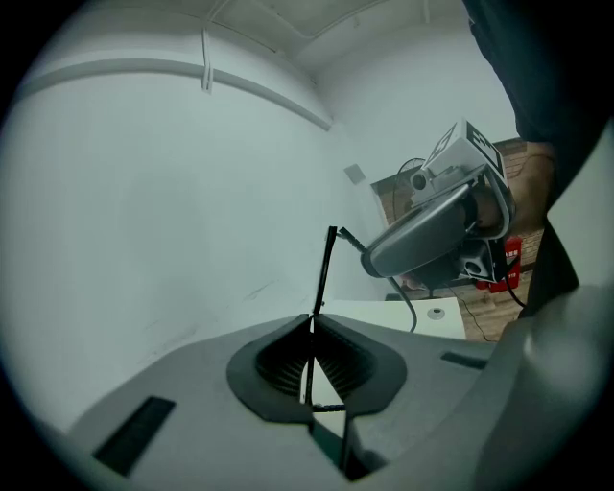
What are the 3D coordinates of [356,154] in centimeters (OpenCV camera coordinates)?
(50.6, -95.0, 136.0)

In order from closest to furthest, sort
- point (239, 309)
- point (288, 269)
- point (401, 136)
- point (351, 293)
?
point (239, 309)
point (288, 269)
point (351, 293)
point (401, 136)

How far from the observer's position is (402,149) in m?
1.129

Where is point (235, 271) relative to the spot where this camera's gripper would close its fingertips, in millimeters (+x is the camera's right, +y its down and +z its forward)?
(-246, 38, 327)

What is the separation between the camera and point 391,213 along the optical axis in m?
1.500

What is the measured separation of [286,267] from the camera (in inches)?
23.49

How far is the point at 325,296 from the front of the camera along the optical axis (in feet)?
2.429

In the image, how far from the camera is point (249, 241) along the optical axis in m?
0.497

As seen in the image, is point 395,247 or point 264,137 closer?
point 395,247

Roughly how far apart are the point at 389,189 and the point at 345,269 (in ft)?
3.699

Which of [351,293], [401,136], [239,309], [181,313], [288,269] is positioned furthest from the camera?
[401,136]

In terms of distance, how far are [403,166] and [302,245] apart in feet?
4.251

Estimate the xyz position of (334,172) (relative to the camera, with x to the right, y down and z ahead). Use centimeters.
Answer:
(22.1, -62.4, 117.1)

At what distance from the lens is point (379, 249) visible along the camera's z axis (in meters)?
0.099

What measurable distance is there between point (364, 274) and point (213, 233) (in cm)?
112.0

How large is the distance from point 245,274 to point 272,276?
0.372ft

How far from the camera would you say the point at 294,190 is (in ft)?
2.396

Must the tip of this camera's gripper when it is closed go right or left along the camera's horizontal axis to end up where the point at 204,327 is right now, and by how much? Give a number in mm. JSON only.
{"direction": "left", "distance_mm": 304}

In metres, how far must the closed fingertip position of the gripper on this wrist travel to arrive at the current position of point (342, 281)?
0.825

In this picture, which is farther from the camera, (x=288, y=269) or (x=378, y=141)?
(x=378, y=141)

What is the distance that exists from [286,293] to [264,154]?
0.648m

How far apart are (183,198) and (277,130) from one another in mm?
685

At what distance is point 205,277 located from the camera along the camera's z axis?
1.193 ft

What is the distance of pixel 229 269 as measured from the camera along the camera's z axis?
0.423 metres

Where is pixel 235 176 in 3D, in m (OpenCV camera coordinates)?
(-0.280, -0.257, 0.492)

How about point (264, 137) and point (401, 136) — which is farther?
point (401, 136)

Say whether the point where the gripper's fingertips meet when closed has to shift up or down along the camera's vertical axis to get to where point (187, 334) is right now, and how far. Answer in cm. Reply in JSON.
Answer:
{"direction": "down", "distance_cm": 19.2}
